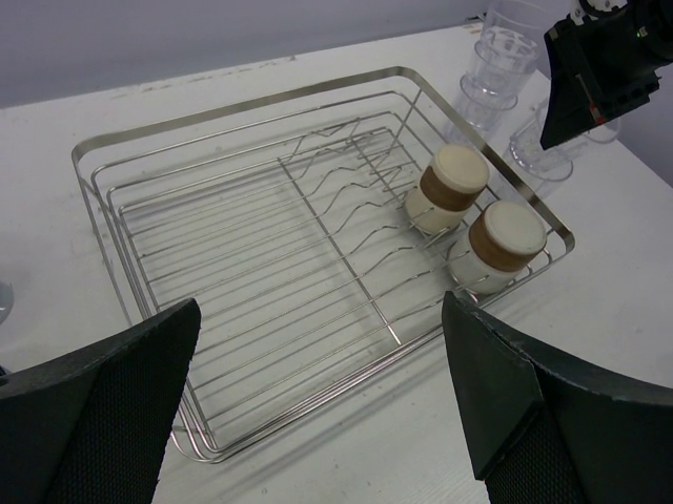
1. what depth is the point at (627, 276) at
Use m.
0.542 metres
2. How far back from the lens is the point at (167, 416) in m?
0.118 metres
3. By how much does the camera's distance to the point at (390, 410) exceed its distance to the point at (500, 419) in m?
0.301 metres
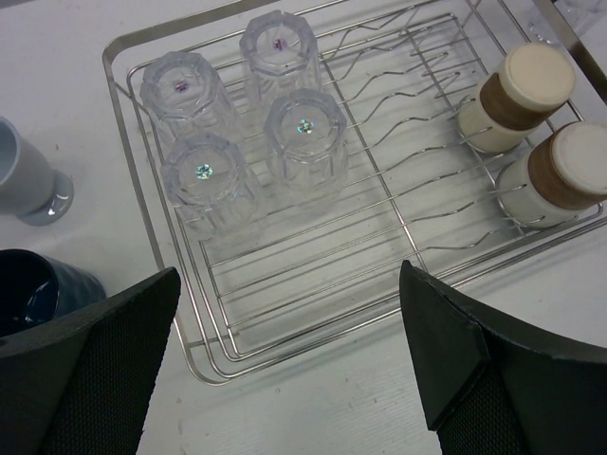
4. what depth is the point at (433, 303) at
Use m.
0.111 metres
5. How far back from the lens is the point at (310, 336) in m?
0.361 metres
